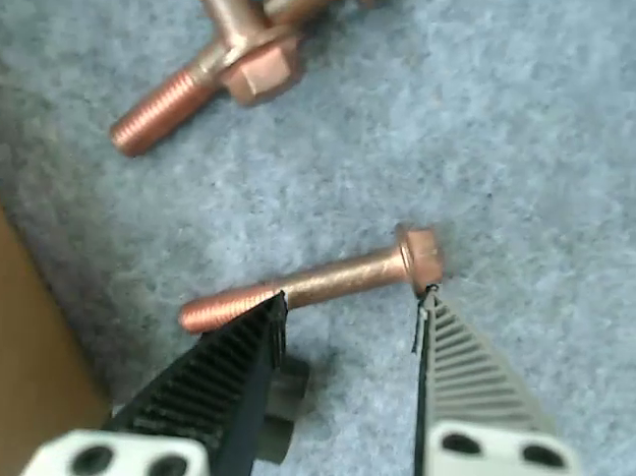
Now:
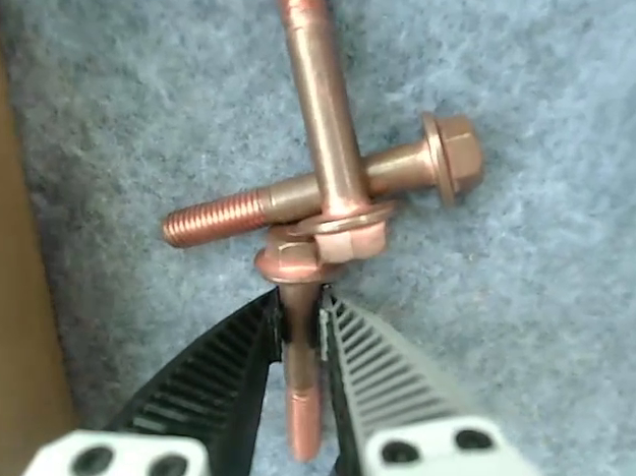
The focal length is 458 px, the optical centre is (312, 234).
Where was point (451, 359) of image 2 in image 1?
[432, 182]
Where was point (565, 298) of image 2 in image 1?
[521, 73]
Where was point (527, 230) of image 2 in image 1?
[458, 10]
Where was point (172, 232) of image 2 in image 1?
moved
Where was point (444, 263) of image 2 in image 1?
[388, 78]
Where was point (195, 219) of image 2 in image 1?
moved
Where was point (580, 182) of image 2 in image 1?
out of view
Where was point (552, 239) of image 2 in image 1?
[486, 12]
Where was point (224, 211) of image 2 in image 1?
moved
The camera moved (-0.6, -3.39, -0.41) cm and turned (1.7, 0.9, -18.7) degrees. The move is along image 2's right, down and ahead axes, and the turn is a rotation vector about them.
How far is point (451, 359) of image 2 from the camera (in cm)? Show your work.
In image 1: (432, 182)
Lens distortion: small
Corrected for the turn = (432, 182) rotated by (-1.7, -0.9, 18.7) degrees = (432, 235)
Disparity in y = 235 − 359 = -124 px
Pixels from centre = 235 − 234 = 1 px
Depth = (focal length × move down − pixels from centre × move ahead) / disparity = (458 × (-3.39) − 1 × (-0.41)) / (-124) = (-1552.62 − (-0.41)) / (-124) = -1552.21 / (-124) = 12.5 cm
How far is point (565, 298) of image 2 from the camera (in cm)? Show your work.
In image 1: (521, 73)
Lens distortion: small
Corrected for the turn = (521, 73) rotated by (-1.7, -0.9, 18.7) degrees = (549, 162)
Disparity in y = 162 − 298 = -136 px
Pixels from centre = 162 − 234 = -72 px
Depth = (focal length × move down − pixels from centre × move ahead) / disparity = (458 × (-3.39) − (-72) × (-0.41)) / (-136) = (-1552.62 − 29.52) / (-136) = -1582.14 / (-136) = 11.6 cm
